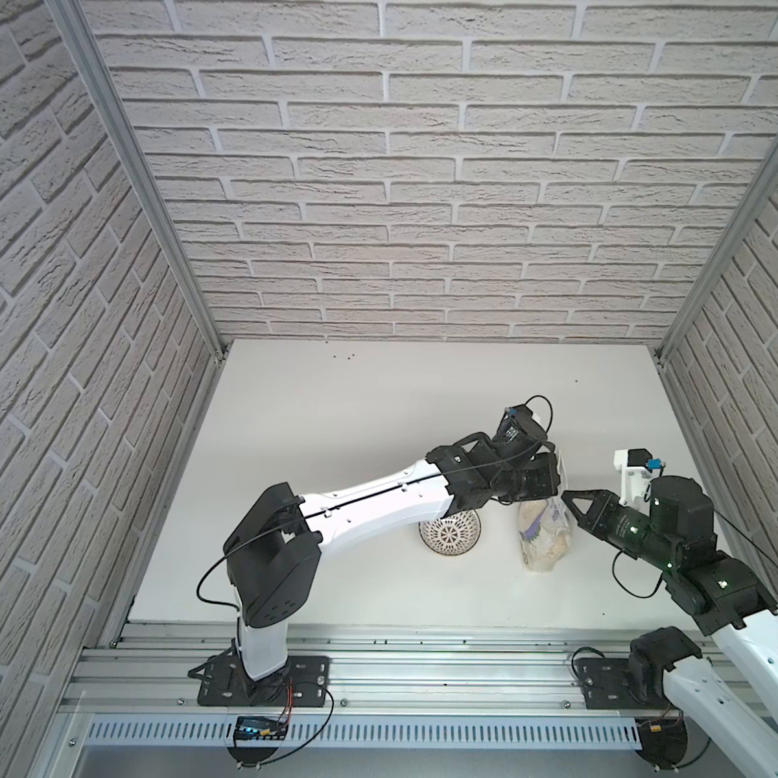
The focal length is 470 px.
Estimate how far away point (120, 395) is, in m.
0.861
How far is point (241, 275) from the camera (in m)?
1.093
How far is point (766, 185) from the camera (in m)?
0.891
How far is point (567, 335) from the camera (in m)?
1.237
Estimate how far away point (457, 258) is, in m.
1.053
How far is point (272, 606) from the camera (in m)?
0.461
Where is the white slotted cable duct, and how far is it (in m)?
(178, 732), 0.710 m
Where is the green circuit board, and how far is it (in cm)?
(260, 728), 72.5 cm
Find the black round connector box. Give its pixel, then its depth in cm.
(661, 738), 70.8 cm
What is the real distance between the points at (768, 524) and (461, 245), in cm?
82.4
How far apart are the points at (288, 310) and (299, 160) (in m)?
0.376
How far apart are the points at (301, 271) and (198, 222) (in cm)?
22.9
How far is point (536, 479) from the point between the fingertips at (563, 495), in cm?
10.5
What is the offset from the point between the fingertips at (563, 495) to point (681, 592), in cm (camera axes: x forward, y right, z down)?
-22.2, 6.8, 6.4
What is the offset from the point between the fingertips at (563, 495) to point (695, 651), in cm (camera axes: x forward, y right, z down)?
-11.4, 14.8, 19.0
